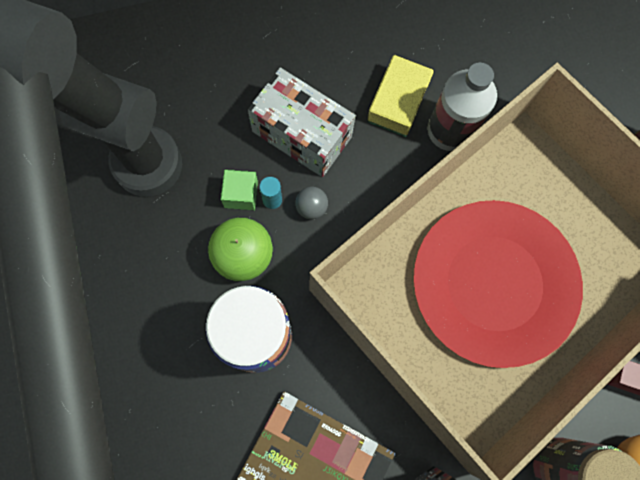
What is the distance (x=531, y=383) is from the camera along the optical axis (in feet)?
2.518

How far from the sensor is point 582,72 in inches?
34.54

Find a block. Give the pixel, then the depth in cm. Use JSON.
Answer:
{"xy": [239, 190], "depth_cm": 78.2}

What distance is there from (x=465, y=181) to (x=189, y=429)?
48.3 cm

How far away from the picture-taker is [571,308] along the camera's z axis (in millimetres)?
776

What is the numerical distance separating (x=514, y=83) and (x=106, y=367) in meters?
0.676

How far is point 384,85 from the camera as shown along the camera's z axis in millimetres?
824

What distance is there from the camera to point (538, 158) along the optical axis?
0.841 m

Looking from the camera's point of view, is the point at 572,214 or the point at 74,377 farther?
the point at 572,214

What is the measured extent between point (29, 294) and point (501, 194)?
61.1 centimetres

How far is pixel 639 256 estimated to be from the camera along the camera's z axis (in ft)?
2.658

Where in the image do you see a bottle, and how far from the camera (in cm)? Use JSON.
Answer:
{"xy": [462, 106], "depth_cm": 73.4}

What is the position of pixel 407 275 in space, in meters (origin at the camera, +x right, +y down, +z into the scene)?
(0.115, 0.046, 0.797)

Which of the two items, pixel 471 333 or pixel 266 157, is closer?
pixel 471 333

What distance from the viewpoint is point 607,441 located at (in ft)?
2.478

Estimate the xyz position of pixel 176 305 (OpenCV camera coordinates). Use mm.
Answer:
(-185, 84, 785)

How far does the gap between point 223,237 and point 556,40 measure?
565 millimetres

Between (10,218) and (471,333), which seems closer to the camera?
(10,218)

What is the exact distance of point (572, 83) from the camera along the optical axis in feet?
2.429
